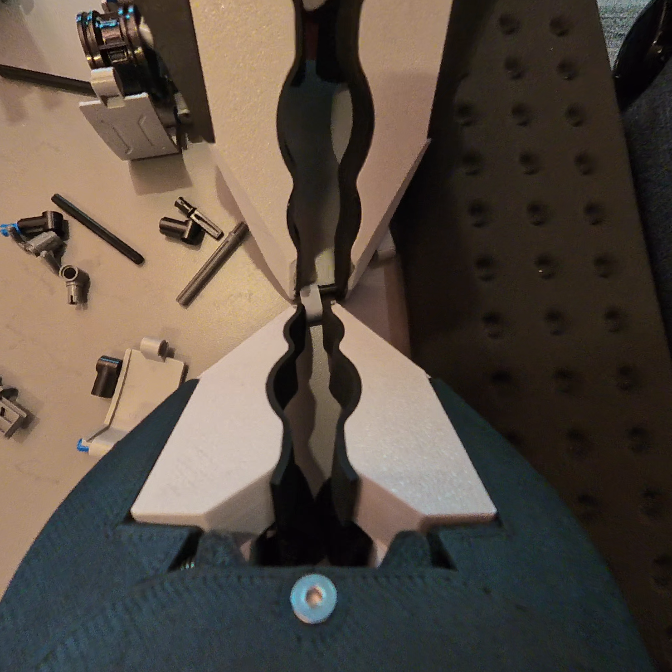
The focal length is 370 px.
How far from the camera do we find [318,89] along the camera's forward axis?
17.3cm

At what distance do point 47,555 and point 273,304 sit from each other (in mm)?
112

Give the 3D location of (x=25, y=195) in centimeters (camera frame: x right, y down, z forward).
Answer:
(-13.5, -6.1, 15.3)

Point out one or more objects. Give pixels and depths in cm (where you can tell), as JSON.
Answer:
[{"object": "small grey connector", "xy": [315, 301]}, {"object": "grey axle", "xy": [213, 262], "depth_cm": 15.0}, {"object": "black ring assembly", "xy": [119, 65]}, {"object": "black perforated board", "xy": [541, 239], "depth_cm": 14.6}]

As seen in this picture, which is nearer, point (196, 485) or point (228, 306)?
point (196, 485)

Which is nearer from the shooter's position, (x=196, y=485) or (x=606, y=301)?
(x=196, y=485)

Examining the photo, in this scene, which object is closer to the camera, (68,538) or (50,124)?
(68,538)

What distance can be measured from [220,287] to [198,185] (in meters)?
0.05

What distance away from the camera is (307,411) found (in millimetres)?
147

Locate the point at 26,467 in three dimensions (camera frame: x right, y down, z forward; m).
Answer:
(-0.121, 0.051, 0.134)

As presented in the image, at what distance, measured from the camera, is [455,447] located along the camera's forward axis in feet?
0.25

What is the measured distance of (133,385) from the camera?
0.14 meters

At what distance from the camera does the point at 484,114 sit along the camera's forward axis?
0.15 m

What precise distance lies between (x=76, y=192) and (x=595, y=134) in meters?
0.22

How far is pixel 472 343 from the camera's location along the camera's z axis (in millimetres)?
137

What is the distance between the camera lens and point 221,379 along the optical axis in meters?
0.09

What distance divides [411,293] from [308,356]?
0.05 meters

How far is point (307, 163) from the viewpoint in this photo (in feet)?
0.55
